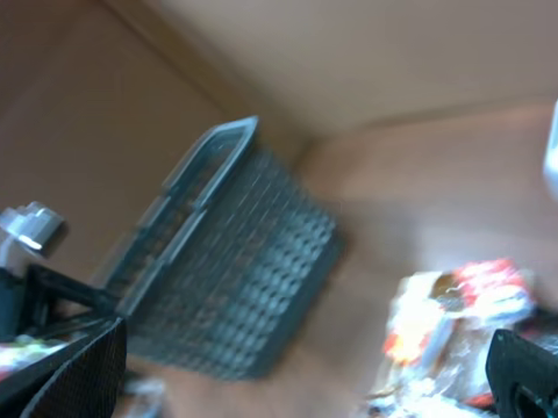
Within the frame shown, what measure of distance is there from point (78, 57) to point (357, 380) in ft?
2.88

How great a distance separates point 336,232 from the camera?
0.69 metres

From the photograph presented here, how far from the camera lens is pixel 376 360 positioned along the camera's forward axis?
0.50 meters

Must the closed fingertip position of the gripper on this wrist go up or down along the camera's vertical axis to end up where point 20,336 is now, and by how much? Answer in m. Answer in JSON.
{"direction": "down", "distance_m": 0.071}

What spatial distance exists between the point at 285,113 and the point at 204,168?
42.0cm

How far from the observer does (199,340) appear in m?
0.59

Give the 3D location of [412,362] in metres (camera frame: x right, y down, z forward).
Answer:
(0.148, 0.170, 0.405)

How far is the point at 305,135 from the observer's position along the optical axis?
110.0 centimetres

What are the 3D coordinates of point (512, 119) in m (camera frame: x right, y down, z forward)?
(0.370, -0.143, 0.568)

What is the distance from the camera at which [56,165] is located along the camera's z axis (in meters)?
0.89

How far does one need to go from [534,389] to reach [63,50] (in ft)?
3.35

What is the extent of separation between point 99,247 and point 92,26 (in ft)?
1.67

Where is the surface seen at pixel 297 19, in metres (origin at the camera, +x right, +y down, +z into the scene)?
(0.035, -0.358, 0.706)

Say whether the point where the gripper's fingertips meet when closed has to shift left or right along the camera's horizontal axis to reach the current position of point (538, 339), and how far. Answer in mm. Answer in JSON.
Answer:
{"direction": "right", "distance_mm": 248}

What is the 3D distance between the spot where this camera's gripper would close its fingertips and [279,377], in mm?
584

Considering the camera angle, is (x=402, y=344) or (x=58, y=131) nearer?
(x=402, y=344)

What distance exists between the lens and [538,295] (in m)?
0.39

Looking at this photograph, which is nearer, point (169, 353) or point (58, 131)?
point (169, 353)

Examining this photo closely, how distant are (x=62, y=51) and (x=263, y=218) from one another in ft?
2.07

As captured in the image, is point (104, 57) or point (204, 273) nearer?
point (204, 273)

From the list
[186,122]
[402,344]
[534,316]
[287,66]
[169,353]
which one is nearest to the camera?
[534,316]

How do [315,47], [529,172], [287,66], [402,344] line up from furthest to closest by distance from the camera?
[287,66] > [315,47] > [529,172] > [402,344]

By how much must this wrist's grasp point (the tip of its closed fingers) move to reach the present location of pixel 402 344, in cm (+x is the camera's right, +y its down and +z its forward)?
(13.5, 12.1, 32.7)

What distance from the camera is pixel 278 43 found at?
80.1cm

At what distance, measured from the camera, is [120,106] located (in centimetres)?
92.3

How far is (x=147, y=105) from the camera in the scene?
94.7 centimetres

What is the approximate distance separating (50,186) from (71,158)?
77 millimetres
